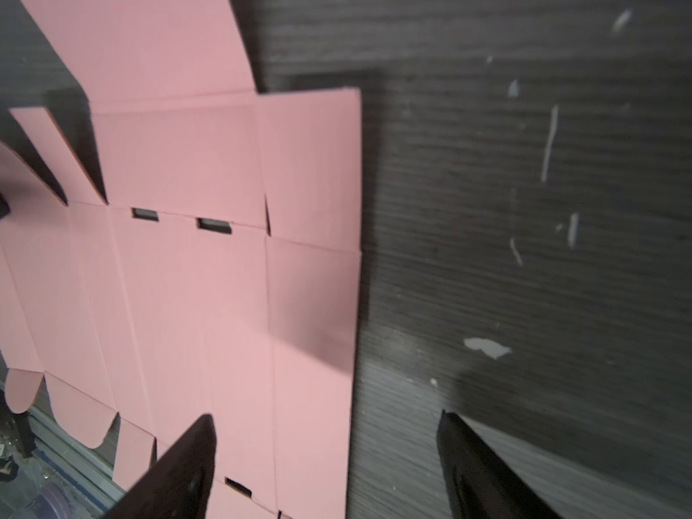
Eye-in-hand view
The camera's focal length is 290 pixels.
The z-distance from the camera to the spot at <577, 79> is 0.07m.
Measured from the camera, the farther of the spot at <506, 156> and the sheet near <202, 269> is the sheet near <202, 269>.
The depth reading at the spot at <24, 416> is 0.28m.
